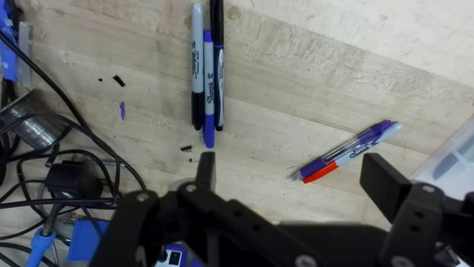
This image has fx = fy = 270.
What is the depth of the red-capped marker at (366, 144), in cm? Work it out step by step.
Real span ≈ 13.3 cm
Opposite edges: (304, 183), (401, 124)
Span in the image = sqrt((401 - 304)^2 + (183 - 124)^2) = 114 px
Distance = focal length * real span / span in the image = 270 * 13.3 / 114 = 31.5 cm
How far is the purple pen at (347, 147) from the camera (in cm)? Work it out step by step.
Real span ≈ 14.0 cm
Opposite edges: (292, 180), (392, 122)
Span in the image = sqrt((392 - 292)^2 + (180 - 122)^2) = 116 px
Distance = focal length * real span / span in the image = 270 * 14.0 / 116 = 32.6 cm
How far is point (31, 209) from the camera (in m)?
0.414
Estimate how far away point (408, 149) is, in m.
0.340
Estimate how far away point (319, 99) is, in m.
0.303
